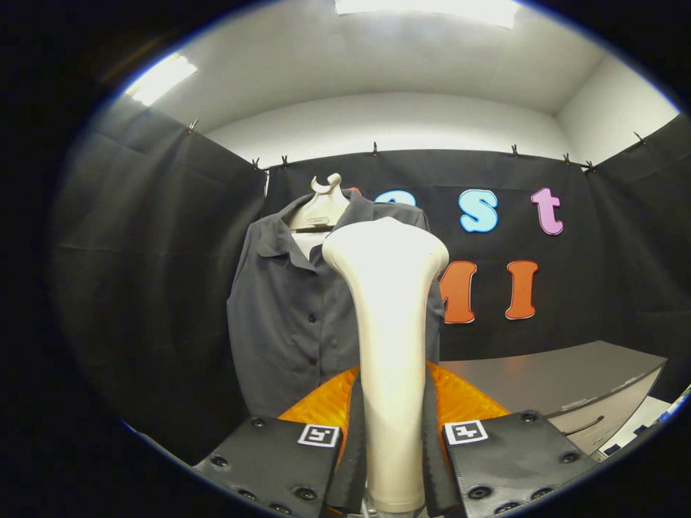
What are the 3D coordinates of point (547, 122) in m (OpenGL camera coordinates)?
(1.591, 1.410, -1.090)

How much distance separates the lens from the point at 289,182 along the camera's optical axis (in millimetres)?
1478

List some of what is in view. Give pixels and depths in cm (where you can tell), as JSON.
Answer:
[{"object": "cream garment steamer", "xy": [388, 317], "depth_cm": 12.2}, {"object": "pale hanger", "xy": [322, 208]}, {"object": "dark grey button-up shirt", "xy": [288, 317], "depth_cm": 46.0}, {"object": "grey table", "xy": [561, 377], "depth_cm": 27.8}]

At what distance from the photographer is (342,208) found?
1.674 feet

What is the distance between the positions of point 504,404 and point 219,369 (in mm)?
1088

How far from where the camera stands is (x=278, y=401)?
16.11 inches

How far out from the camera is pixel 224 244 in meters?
1.092

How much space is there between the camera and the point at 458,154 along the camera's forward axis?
3.731 feet

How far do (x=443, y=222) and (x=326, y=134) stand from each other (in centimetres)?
114.9

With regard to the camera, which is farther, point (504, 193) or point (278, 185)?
point (278, 185)

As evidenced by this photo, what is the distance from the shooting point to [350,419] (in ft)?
0.250

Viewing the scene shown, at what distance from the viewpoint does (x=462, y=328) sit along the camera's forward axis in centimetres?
99.6

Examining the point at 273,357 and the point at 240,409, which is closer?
the point at 273,357

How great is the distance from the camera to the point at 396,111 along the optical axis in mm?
1419

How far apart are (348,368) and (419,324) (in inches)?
13.50

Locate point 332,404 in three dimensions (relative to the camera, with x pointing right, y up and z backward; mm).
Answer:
(-10, -75, -88)

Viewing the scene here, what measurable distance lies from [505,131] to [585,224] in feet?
3.122
